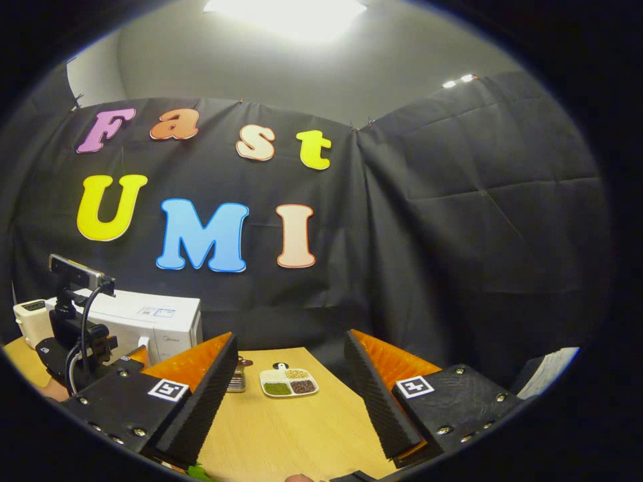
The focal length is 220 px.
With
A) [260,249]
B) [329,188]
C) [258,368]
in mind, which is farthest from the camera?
[329,188]

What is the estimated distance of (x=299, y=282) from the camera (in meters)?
0.846

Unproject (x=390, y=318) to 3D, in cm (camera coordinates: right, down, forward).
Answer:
(28.1, 34.1, 77.3)

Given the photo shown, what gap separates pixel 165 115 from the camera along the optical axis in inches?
25.21

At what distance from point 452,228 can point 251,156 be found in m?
0.862

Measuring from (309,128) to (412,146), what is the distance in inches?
21.77

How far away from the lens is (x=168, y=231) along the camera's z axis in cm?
62.8

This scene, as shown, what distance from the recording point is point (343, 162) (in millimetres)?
1051

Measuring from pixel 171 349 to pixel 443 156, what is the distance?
1.079 m

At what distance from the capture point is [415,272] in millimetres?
759

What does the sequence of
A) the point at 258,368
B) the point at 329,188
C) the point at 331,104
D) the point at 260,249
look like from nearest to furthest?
the point at 258,368 → the point at 260,249 → the point at 329,188 → the point at 331,104

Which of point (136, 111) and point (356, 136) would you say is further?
point (356, 136)

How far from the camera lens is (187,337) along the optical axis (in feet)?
1.058

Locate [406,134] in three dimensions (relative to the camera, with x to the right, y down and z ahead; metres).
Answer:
(0.419, -0.562, 0.850)

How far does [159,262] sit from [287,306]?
0.528 metres

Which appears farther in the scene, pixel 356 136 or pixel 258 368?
pixel 356 136

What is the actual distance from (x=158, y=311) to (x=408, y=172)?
40.53 inches

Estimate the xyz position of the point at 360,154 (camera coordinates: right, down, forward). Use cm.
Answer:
(22.2, -53.0, 107.3)

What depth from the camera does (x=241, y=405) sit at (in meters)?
0.328

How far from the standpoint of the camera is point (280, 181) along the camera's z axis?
885 mm

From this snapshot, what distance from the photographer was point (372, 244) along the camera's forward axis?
917 millimetres

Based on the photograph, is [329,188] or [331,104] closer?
[329,188]

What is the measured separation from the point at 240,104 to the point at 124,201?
78.5 cm
